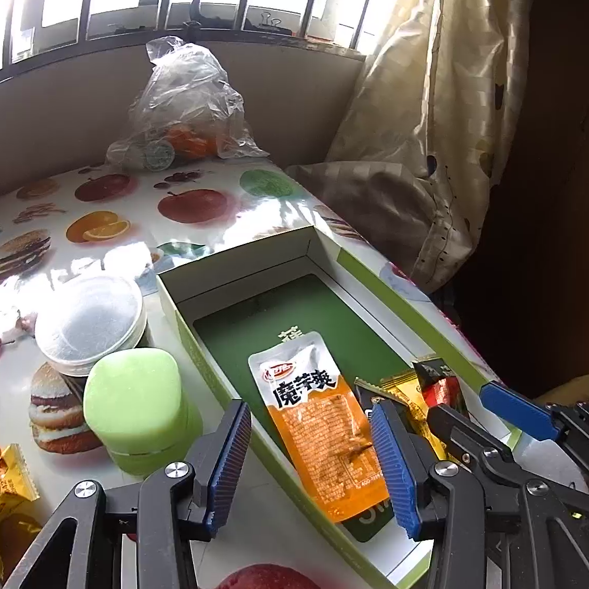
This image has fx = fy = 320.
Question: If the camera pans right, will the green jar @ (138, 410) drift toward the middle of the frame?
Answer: No

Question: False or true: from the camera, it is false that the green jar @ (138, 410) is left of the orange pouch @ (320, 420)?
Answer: False

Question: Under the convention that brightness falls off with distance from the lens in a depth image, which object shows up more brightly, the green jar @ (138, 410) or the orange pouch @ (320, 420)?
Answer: The green jar

